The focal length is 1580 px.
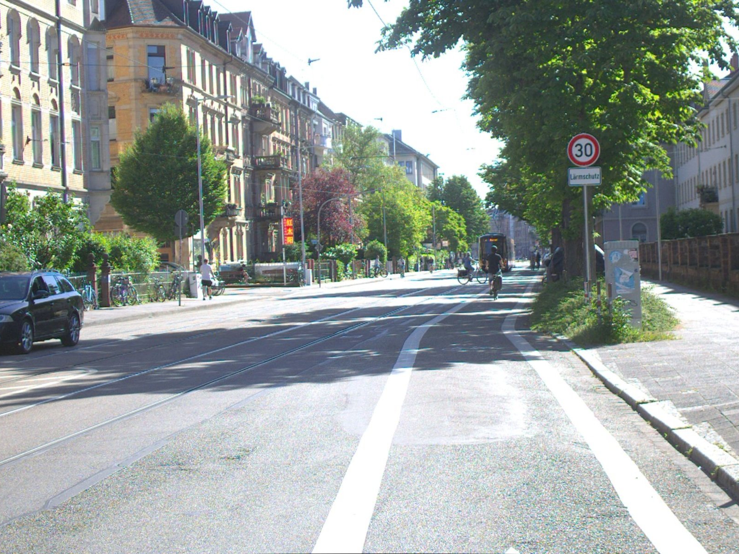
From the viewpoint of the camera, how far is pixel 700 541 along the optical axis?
8.69 m

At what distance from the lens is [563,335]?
27.7m

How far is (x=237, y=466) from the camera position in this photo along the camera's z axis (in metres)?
11.7

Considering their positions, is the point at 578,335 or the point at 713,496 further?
the point at 578,335

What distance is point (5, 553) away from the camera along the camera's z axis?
8509 mm

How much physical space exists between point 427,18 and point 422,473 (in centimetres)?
3276

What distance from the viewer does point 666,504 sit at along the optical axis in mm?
9950

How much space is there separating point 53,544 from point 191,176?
6970cm

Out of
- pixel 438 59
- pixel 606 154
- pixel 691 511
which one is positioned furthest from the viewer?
pixel 438 59

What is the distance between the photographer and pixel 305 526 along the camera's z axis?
29.7 ft

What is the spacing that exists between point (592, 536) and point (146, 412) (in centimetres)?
816

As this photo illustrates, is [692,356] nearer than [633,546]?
No

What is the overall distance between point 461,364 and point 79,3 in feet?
176

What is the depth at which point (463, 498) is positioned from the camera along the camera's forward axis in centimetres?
997

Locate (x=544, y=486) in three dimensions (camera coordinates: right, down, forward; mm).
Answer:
(1175, 1402, 10643)

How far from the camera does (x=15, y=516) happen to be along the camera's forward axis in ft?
31.9

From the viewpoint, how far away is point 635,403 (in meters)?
16.2

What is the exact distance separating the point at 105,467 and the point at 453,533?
3835mm

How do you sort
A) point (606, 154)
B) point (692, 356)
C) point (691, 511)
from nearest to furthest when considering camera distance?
1. point (691, 511)
2. point (692, 356)
3. point (606, 154)

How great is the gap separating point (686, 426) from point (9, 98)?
172 feet

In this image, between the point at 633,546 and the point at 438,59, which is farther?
the point at 438,59

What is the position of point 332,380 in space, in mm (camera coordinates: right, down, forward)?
(-454, 1257, 19448)

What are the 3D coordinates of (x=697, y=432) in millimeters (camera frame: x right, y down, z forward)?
(2694, 1272, 13018)
